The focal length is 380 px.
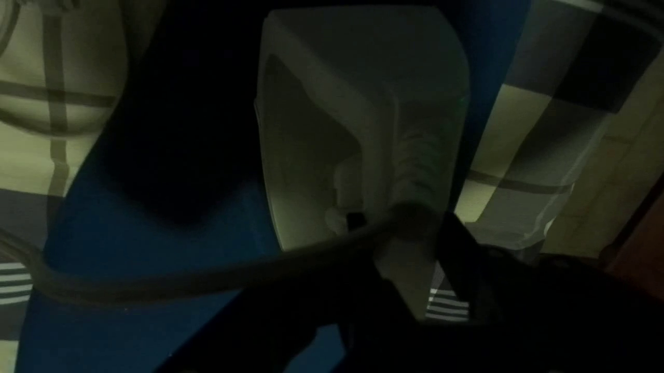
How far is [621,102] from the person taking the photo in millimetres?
322

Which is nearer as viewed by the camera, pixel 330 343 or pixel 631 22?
pixel 631 22

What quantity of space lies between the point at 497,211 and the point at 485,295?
10.35 inches

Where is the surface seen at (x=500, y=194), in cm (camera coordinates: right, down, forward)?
(14.8, 0.4, 33.7)

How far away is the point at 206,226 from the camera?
0.961ft

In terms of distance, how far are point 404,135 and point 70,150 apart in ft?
0.759

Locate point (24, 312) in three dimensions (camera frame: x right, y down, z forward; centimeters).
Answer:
(-24.4, 9.7, 30.0)

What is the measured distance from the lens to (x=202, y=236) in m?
0.296

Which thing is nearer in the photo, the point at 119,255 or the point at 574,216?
the point at 119,255

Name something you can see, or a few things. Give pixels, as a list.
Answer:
- iron (374, 57)
- pale cord (130, 290)

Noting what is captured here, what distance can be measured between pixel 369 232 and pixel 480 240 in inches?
10.50

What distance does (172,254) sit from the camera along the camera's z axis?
29.8 centimetres

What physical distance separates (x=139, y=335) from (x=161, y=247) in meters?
0.096

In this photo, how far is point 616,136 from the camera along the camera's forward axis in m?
1.209

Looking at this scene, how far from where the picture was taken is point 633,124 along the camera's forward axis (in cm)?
119.4

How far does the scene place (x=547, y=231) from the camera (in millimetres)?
398

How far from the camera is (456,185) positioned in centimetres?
31.7

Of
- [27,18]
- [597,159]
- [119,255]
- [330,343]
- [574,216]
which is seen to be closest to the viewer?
[27,18]
